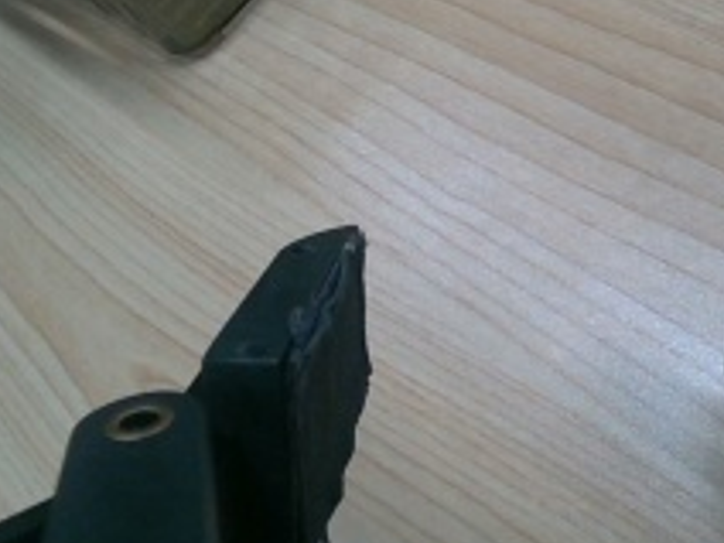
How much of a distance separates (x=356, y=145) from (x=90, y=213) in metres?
0.078

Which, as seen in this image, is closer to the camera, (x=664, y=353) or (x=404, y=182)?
(x=664, y=353)

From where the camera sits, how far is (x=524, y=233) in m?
0.160

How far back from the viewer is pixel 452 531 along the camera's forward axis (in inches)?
5.54

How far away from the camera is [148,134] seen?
0.219 m

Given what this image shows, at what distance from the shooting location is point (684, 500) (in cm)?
12.6

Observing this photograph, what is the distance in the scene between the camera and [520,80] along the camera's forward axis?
177 mm

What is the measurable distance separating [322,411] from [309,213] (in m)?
0.110

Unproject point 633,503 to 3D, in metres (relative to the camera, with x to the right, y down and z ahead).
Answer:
(0.049, 0.042, 0.129)

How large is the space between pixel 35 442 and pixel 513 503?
0.115 m

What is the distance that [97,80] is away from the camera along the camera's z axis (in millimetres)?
239

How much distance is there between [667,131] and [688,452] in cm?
7.0

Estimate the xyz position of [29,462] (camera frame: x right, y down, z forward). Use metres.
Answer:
(-0.075, 0.044, 0.187)

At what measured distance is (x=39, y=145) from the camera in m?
0.235

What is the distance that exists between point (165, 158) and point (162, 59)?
0.038 meters

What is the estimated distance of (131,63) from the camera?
23.6 centimetres

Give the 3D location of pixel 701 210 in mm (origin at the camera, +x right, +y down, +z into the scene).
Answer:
(71, -13, 145)

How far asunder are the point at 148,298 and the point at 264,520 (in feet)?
0.415

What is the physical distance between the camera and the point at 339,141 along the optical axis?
19.1 centimetres

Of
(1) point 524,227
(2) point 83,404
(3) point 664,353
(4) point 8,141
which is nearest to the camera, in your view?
(3) point 664,353

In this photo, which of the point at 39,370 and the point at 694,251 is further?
the point at 39,370

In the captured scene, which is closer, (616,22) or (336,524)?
(336,524)

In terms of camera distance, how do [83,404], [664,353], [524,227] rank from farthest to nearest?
[83,404] > [524,227] > [664,353]
